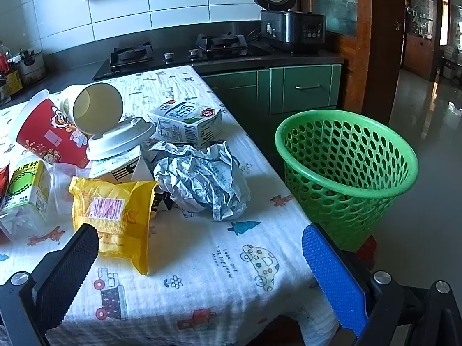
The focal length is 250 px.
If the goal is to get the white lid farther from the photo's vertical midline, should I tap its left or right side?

right

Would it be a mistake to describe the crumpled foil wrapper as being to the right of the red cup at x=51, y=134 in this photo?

no

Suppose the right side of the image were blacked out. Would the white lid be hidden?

no

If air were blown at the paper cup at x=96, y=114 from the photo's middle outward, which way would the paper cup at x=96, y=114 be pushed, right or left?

left

